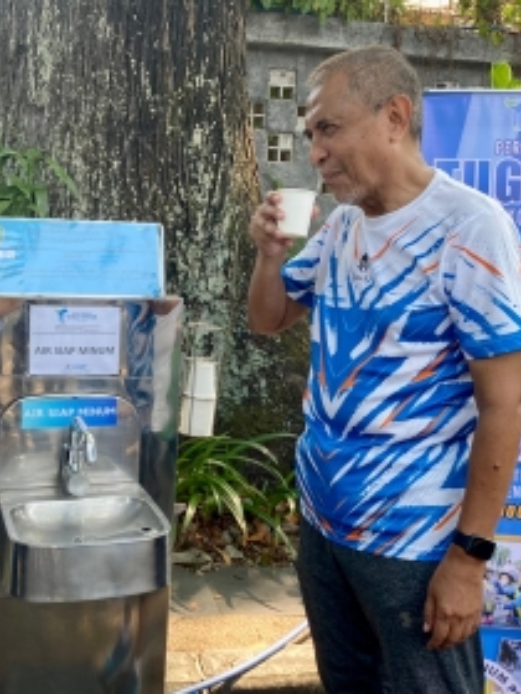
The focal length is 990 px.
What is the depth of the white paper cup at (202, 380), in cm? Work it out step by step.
Edges: (200, 356), (200, 399)
Real size ≈ 11.5 cm
Size in the image = 399 − 356 = 43 px
Distance from the camera = focal length × real size / size in the image = 990 × 11.5 / 43 = 264.8 cm
